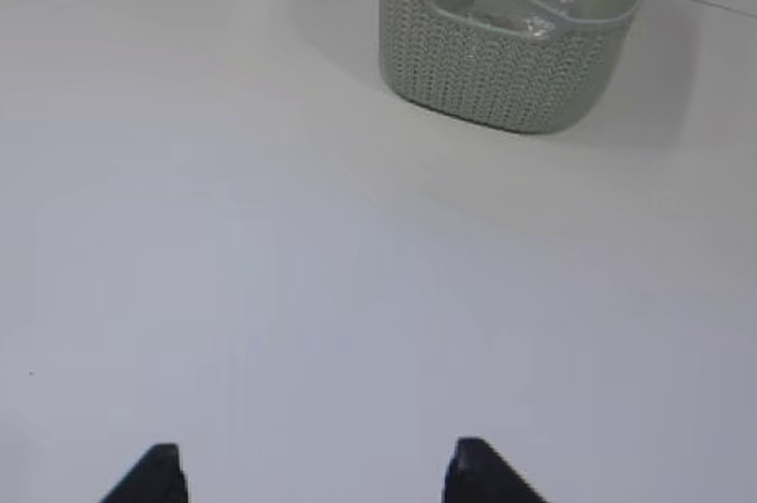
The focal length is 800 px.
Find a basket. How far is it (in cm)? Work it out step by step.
Position in the image: (514, 36)
Edges: (380, 34), (627, 34)
Size in the image = 627 - 380 = 247 px
Actual size: about 14.2 cm
Distance = focal length * actual size / size in the image = 800 * 14.2 / 247 = 46.0 cm
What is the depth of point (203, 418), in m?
0.375
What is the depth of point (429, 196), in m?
0.473
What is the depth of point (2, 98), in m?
0.498
